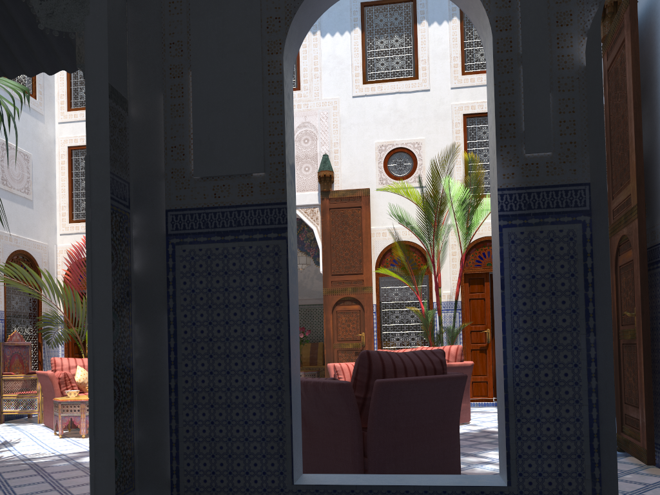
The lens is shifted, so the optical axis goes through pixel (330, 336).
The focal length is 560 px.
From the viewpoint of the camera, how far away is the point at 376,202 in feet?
21.5

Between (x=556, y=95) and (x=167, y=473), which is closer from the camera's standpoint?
(x=556, y=95)

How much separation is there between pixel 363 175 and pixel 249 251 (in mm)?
4919

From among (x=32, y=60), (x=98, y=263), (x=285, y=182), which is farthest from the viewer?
(x=32, y=60)

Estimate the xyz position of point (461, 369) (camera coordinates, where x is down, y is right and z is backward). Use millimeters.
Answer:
(280, 1116, -4805)

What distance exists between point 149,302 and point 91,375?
39cm

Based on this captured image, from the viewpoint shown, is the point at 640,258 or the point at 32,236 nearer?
the point at 640,258

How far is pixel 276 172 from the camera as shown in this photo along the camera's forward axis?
195 cm

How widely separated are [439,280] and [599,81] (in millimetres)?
4110

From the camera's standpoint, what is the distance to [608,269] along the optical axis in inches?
65.5

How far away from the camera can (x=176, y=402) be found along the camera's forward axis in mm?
1985

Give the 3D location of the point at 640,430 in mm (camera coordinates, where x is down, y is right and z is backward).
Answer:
(492, 1637, -2971)

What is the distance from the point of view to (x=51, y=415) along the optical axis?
207 inches

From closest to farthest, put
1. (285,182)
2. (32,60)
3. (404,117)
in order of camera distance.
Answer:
(285,182), (32,60), (404,117)

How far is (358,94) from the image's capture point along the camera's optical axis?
21.6 feet

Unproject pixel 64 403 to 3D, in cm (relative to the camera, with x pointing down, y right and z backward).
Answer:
(56, -222, -473)

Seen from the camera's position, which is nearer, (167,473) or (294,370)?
(294,370)

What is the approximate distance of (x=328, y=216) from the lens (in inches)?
258

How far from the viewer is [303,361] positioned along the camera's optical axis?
8670mm

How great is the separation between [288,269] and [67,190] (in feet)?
20.5

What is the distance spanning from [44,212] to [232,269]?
596cm

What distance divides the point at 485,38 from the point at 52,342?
6.53 m

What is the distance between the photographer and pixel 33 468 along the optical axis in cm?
343
